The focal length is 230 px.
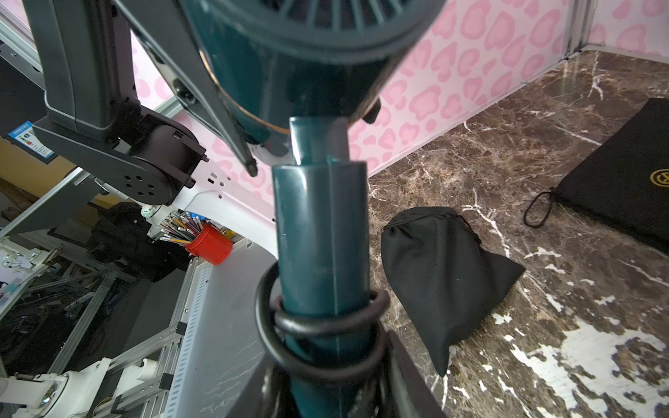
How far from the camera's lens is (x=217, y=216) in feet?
1.097

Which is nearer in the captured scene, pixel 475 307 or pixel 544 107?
pixel 475 307

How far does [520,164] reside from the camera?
0.462m

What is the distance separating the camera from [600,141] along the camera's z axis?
1.357ft

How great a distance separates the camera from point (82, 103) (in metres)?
0.199

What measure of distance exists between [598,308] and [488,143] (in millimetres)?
348

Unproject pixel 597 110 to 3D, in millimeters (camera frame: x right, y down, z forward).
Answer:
(510, -177, 448)

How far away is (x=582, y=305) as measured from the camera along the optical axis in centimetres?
30.6

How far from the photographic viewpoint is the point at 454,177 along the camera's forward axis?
1.713ft

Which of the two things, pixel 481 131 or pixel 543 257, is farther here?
pixel 481 131

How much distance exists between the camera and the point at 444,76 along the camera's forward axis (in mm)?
608

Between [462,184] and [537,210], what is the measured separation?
5.26 inches

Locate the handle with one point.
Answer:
[321, 232]

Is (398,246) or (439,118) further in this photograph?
(439,118)

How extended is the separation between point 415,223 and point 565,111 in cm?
40.9

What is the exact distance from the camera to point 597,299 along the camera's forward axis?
30.3cm

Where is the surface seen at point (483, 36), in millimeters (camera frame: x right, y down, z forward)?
(367, -392, 566)

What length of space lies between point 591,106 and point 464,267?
43.3cm
